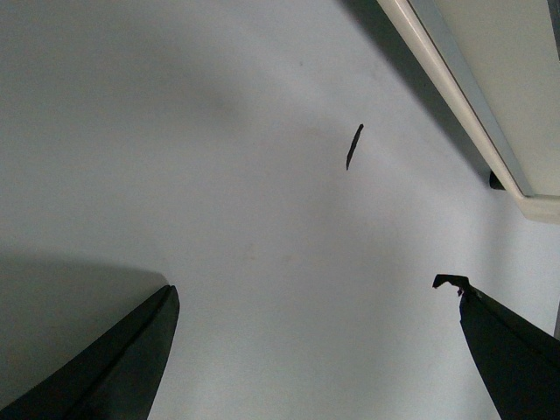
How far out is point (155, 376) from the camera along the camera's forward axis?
0.085 metres

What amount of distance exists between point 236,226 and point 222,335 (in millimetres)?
37

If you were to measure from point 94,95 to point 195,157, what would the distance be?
0.031 metres

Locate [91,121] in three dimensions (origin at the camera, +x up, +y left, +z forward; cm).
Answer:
(2.3, 4.7, 8.7)

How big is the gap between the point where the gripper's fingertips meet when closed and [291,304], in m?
0.039

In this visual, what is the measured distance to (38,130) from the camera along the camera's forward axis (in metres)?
0.080

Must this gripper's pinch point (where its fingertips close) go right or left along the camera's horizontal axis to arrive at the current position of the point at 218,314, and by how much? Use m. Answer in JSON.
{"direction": "left", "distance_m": 0.029}

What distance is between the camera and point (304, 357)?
146 millimetres

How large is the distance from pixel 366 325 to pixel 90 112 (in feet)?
0.497

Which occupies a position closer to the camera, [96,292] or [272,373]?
[96,292]

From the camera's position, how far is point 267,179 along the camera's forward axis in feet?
0.409

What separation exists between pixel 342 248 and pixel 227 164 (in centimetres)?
7.1

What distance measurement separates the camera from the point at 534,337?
0.076 meters

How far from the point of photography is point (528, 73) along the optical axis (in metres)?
0.136

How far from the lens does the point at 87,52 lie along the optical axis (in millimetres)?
84

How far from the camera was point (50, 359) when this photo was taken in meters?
0.084

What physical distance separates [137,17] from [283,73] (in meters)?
0.052

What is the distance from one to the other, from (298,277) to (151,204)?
0.066 meters

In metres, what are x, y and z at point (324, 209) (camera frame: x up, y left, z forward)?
(0.002, -0.019, 0.147)

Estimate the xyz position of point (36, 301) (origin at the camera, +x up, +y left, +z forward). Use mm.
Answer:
(-21, 58, 82)

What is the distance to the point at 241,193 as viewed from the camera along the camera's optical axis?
0.118m

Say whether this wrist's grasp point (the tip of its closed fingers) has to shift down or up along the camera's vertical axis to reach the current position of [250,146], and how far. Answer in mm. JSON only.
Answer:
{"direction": "up", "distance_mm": 45}

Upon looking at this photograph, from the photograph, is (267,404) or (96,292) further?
(267,404)

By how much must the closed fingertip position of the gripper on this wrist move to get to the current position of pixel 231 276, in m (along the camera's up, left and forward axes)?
(0.001, 0.025, 0.016)

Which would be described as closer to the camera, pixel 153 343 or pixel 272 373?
pixel 153 343
